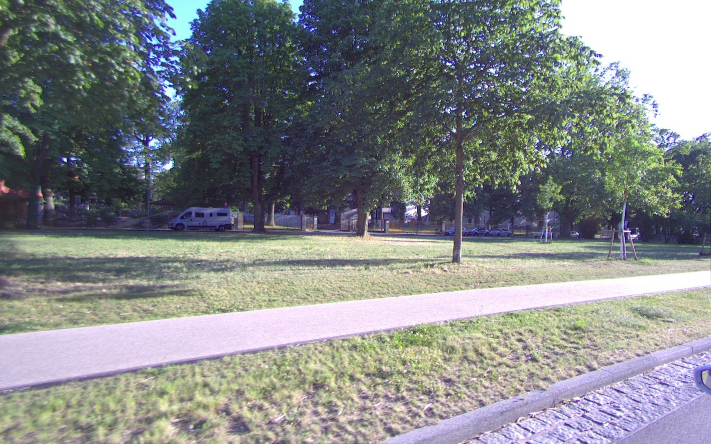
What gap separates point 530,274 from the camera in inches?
391

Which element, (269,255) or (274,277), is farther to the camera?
(269,255)

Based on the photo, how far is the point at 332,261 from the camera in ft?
35.4

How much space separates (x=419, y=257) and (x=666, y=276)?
734cm

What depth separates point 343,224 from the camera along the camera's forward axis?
207 ft

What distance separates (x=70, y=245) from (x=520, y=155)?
14.5 metres

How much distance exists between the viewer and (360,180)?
28014 millimetres

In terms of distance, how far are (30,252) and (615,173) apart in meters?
21.7

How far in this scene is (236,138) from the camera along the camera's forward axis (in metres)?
23.8

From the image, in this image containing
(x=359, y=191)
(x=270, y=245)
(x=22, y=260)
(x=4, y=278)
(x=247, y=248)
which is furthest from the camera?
(x=359, y=191)

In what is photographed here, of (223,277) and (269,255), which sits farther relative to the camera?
(269,255)

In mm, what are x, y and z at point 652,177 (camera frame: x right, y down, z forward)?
(32003, -4998, 39639)

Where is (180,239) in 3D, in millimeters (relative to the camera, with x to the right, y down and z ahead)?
(-8051, 628, 16563)

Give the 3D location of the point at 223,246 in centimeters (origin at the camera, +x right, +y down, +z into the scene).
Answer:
(-521, 79, 1405)

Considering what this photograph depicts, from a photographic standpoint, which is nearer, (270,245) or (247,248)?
(247,248)

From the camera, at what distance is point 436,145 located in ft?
40.4

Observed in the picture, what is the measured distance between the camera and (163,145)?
65689mm

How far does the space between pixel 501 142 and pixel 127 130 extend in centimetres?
1075

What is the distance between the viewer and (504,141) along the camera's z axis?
10908mm

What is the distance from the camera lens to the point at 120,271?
7448 millimetres

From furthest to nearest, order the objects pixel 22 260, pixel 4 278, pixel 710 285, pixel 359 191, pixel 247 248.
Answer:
pixel 359 191 > pixel 247 248 > pixel 710 285 > pixel 22 260 > pixel 4 278

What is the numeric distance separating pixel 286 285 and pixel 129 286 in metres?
2.63

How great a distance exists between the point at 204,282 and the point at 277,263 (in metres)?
3.17
